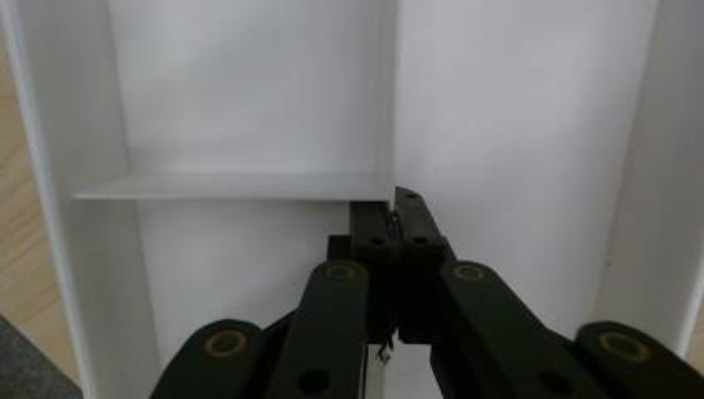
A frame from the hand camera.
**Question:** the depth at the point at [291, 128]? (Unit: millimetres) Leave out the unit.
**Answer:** 106

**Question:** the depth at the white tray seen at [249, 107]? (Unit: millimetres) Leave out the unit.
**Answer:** 103

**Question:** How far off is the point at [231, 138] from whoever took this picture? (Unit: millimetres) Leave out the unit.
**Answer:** 105

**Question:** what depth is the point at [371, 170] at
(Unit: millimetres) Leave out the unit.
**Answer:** 110

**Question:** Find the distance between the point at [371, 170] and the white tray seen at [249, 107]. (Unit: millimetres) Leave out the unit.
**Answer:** 40

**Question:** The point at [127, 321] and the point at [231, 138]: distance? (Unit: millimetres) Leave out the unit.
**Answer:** 64

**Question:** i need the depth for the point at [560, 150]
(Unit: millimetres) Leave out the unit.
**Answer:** 113

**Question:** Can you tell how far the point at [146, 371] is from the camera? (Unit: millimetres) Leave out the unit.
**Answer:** 119

